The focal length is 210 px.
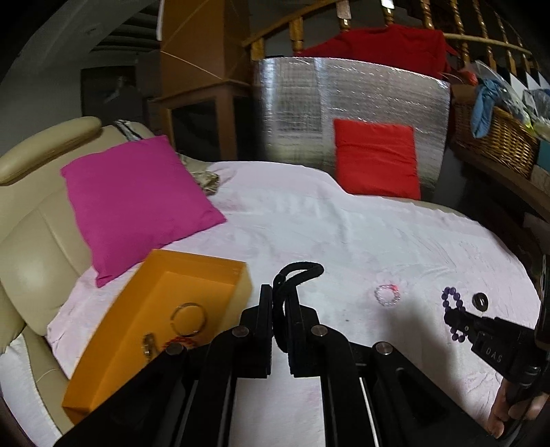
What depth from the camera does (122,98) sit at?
260.9cm

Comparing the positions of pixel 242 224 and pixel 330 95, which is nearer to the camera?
pixel 242 224

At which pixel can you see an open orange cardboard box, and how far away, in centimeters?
[113, 351], 23.7 centimeters

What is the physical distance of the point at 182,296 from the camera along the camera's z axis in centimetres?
33.8

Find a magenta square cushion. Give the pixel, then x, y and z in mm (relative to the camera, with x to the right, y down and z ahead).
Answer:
(138, 203), at (-327, -79, 426)

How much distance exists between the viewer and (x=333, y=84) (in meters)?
0.788

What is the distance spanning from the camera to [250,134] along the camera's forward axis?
101.9 centimetres

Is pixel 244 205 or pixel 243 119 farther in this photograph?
pixel 243 119

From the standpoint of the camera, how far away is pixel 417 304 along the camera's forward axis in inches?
11.54

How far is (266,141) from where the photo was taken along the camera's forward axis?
1.055 meters

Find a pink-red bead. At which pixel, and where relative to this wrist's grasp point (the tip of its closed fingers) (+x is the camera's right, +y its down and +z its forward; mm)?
[387,295], offset (198, 68, 190)

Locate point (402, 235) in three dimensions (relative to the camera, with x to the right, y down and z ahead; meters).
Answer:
(0.324, -0.002, 0.468)

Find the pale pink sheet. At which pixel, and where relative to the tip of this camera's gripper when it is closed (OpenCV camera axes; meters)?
(344, 234), offset (0.167, -0.039, 0.355)

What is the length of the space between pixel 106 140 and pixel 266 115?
0.780m

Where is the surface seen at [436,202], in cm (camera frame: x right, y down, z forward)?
(92.5, -19.6, 93.7)

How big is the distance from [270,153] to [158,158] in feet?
2.290

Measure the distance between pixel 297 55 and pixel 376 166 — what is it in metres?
0.684

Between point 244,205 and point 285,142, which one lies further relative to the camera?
point 285,142

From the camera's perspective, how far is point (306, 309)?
97mm

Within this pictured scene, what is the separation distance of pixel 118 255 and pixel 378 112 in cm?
115.3

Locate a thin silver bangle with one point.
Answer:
(189,318)

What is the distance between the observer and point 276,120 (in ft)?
3.202
